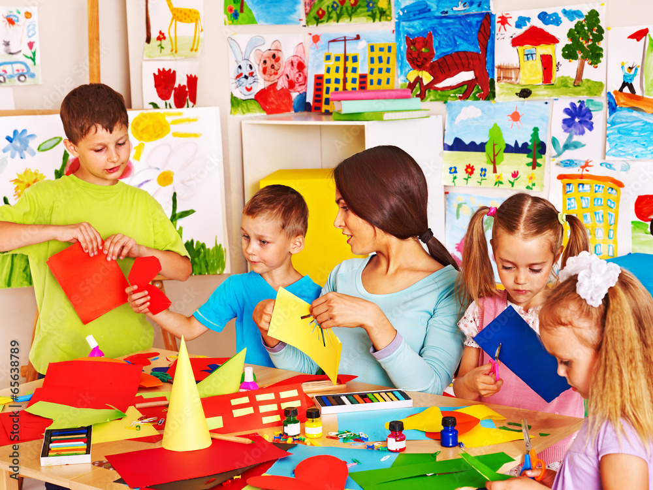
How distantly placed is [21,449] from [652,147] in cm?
208

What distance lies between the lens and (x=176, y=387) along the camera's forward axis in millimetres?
1152

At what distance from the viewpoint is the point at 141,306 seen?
5.46 feet

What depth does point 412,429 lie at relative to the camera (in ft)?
4.02

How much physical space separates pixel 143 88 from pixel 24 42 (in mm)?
487

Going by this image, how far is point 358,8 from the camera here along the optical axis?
2.81 meters

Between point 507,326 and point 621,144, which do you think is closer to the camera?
point 507,326

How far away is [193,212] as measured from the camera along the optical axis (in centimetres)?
274

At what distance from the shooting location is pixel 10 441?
1229mm

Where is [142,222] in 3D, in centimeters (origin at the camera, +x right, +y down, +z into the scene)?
(-59, -7, 204)

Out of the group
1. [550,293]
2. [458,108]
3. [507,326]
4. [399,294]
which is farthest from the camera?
[458,108]

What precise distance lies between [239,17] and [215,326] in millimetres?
1656

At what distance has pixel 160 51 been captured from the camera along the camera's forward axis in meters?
2.76

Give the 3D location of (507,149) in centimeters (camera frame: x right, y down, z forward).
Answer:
(71, -37, 249)

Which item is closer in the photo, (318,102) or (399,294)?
(399,294)

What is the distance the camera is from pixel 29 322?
266 cm

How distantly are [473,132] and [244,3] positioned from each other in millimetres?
1185

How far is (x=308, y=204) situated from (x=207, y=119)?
0.57 meters

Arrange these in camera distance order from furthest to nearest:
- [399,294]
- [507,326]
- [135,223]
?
[135,223]
[399,294]
[507,326]

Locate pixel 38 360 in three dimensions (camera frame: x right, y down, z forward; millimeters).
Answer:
(-846, 339, 1870)

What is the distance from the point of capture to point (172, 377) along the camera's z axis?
1.55 meters

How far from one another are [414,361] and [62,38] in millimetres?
2135

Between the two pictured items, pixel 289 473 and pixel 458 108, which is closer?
pixel 289 473
